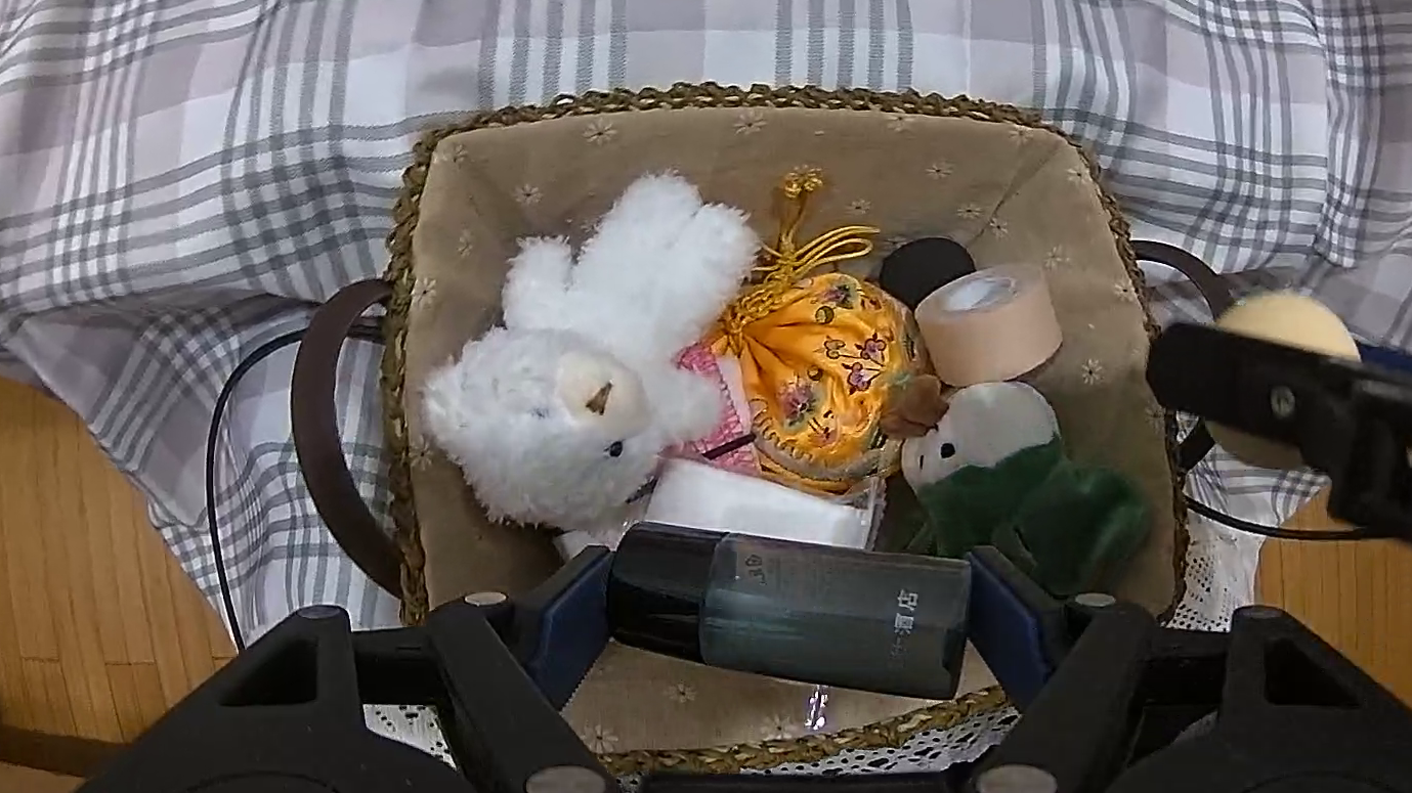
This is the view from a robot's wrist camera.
**If we want the white plush toy and the small dark bottle at (858, 619) less likely to touch, which way should the white plush toy be nudged sideways in the picture, left or right?**
left

**Measuring horizontal pixel position from the image's left edge, is the white plush toy farther from that edge than the small dark bottle at (858, 619)?**
no

